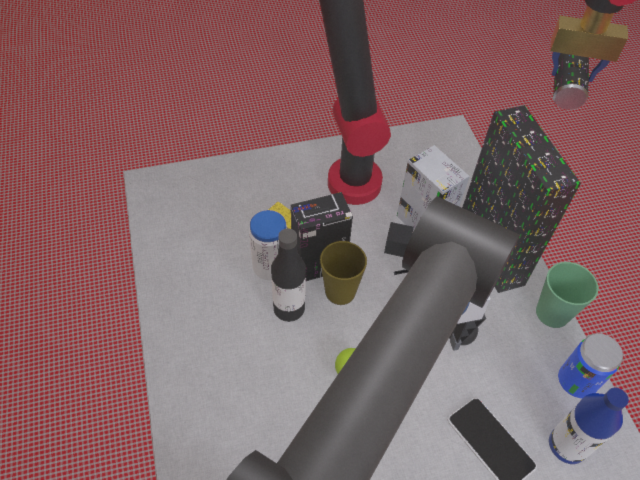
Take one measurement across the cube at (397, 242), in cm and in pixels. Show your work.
True span ≈ 6.4 cm
Endpoints: (395, 255), (402, 224)
Span in pixels = sqrt((402 - 395)^2 + (255 - 224)^2) = 32 px
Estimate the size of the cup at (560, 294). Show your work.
True span ≈ 12.6 cm
Endpoints: (538, 317), (586, 269)
Span in pixels = sqrt((586 - 538)^2 + (317 - 269)^2) = 68 px
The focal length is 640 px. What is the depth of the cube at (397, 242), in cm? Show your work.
Depth = focal length * true span / span in pixels = 640 * 6.4 / 32 = 128.0 cm
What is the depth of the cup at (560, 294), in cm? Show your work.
Depth = focal length * true span / span in pixels = 640 * 12.6 / 68 = 118.6 cm
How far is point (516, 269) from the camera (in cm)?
118.6
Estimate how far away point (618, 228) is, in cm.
253.9
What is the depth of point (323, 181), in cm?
140.2
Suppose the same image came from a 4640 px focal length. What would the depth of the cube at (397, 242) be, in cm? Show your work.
Depth = focal length * true span / span in pixels = 4640 * 6.4 / 32 = 928.0 cm
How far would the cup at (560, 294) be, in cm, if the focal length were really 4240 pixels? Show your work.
Depth = focal length * true span / span in pixels = 4240 * 12.6 / 68 = 785.6 cm
